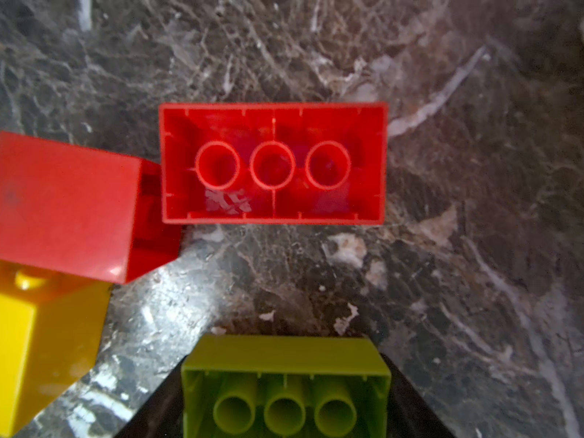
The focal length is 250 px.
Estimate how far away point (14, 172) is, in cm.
6.3
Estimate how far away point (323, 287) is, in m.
0.10
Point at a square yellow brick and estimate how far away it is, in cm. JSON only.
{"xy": [20, 318], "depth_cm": 6.6}
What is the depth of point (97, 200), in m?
0.06
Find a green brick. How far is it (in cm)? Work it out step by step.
Pixel: (339, 373)
Edges: (183, 386), (389, 386)
Size in the image = 389 − 183 = 206 px
Real size ≈ 6.4 cm
Depth = focal length × real size / size in the image = 250 × 6.4 / 206 = 7.8 cm
